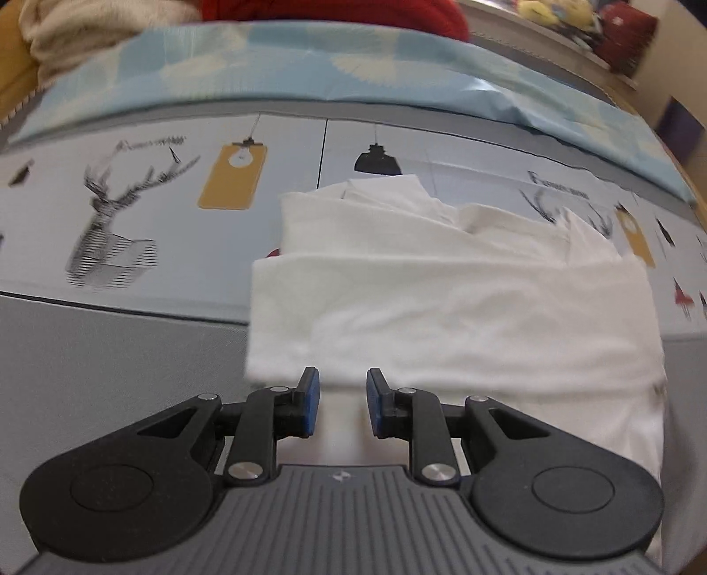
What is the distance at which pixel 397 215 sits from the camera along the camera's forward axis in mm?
298

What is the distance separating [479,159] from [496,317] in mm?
254

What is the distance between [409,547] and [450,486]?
20 millimetres

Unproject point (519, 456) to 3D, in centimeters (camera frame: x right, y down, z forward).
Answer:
(3.9, 3.5, 6.1)

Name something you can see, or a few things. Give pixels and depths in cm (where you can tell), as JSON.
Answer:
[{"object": "printed bed sheet", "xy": [146, 207], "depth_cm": 30.2}, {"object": "white garment", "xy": [450, 301], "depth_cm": 26.5}, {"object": "cream cloth", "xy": [89, 31]}, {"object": "light blue patterned cloth", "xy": [353, 66], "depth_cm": 45.4}]

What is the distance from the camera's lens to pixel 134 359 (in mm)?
226

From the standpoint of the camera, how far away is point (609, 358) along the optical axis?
250 millimetres

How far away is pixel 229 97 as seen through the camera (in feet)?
1.36

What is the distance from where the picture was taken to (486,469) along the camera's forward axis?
0.195ft

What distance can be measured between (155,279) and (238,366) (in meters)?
0.12

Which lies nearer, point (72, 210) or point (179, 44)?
point (72, 210)

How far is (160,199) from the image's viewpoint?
0.31 meters

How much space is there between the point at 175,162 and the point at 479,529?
1.408 ft

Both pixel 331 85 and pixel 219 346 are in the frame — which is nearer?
pixel 219 346

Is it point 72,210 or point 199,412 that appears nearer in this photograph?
point 199,412

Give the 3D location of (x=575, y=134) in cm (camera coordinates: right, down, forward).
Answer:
(45.8, -33.1, 47.8)

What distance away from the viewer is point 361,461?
0.21 m

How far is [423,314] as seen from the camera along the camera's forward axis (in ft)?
0.84
